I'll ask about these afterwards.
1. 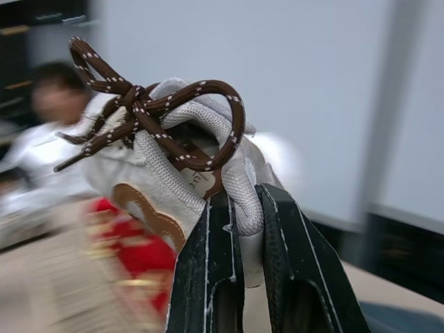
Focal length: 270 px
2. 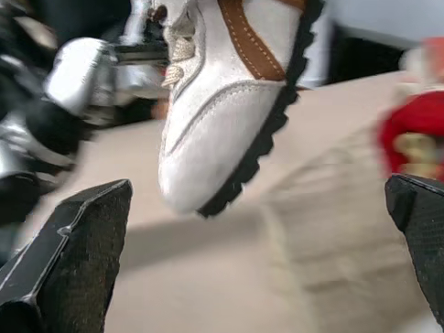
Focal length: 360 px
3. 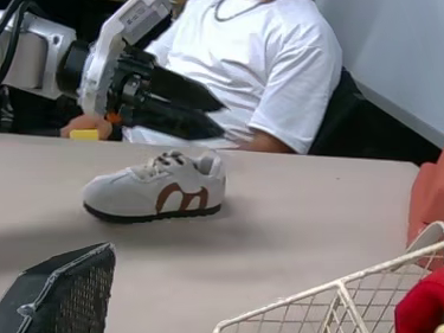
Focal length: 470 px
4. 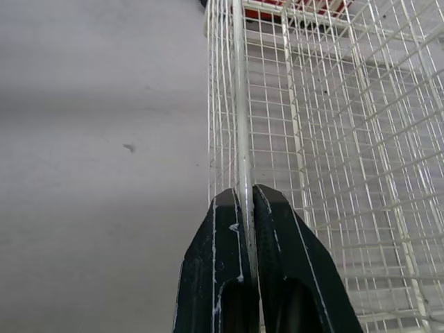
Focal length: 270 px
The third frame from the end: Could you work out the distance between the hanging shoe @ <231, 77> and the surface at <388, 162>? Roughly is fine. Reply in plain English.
Around 12 centimeters.
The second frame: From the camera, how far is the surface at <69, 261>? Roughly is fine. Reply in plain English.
That's 7 centimeters.
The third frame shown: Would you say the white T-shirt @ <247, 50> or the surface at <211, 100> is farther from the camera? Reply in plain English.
The white T-shirt @ <247, 50> is further away.
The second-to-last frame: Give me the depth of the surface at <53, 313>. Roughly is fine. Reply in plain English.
Maybe 7 centimeters.
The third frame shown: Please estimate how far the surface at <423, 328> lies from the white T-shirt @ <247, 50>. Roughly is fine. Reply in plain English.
It's about 82 centimeters.
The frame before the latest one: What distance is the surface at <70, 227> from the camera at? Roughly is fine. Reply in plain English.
46 centimeters.
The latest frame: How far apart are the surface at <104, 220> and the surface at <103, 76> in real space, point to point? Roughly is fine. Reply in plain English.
The distance is about 11 centimeters.
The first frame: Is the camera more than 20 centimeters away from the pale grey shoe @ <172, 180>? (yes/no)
no
